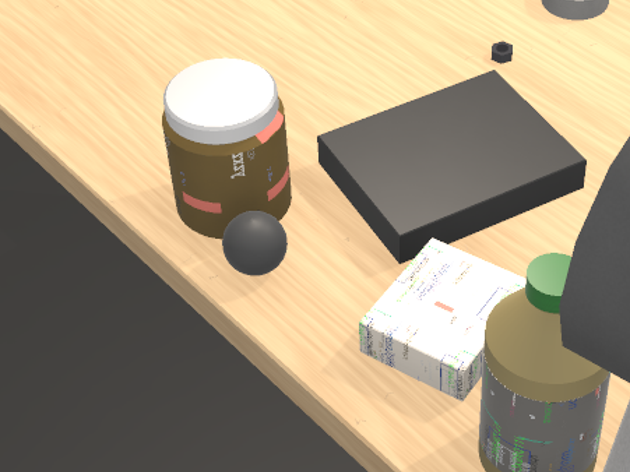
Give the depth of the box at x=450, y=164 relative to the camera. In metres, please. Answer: 0.922 m
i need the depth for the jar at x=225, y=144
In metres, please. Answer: 0.858 m
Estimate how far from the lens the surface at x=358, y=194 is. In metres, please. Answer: 0.918 m
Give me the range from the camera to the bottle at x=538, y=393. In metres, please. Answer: 0.692 m
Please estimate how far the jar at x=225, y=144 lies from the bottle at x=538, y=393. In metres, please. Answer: 0.277 m
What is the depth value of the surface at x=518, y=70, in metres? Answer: 1.035 m
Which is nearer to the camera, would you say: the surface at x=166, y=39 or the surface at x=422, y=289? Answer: The surface at x=422, y=289
